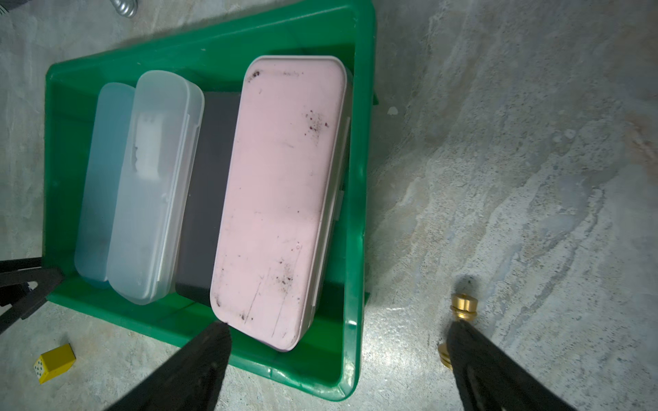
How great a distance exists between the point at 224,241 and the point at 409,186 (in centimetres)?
15.7

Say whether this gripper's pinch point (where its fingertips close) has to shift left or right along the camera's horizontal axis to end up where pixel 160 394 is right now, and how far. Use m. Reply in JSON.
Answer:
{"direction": "left", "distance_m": 0.048}

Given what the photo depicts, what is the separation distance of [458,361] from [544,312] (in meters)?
0.121

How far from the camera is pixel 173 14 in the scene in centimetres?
27.2

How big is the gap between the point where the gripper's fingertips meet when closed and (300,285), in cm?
7.2

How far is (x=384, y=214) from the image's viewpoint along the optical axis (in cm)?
19.7

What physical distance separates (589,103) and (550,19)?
6.1 cm

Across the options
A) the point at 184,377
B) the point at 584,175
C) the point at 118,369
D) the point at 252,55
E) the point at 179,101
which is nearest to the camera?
the point at 184,377

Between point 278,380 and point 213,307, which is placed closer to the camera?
point 278,380

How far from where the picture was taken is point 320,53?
176 mm

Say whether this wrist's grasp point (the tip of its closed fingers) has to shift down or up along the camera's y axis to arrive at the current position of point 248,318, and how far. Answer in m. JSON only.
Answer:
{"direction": "down", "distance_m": 0.031}

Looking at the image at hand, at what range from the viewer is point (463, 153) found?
0.581ft

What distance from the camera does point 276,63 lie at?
0.557ft

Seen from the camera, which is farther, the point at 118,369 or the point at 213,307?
the point at 118,369

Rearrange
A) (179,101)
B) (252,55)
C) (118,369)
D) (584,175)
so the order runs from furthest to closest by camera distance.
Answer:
(118,369) → (179,101) → (252,55) → (584,175)

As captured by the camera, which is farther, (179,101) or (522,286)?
(179,101)

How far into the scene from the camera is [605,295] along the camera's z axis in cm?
15.2

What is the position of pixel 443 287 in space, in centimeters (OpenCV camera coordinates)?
(8.7, 6.3, 18.3)

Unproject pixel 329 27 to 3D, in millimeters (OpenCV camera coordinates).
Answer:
(-3, -111, 155)

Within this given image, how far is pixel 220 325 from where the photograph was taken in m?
0.094

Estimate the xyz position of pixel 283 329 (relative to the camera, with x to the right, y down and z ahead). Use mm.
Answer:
(-36, 85, 167)

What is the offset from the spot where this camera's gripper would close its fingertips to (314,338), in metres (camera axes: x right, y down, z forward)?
(-0.015, 0.048, 0.085)

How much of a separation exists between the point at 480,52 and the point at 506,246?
13.6 cm

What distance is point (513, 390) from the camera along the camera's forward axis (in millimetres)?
65

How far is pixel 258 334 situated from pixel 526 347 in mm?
196

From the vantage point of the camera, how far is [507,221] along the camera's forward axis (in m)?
0.169

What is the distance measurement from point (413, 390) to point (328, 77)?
0.780 ft
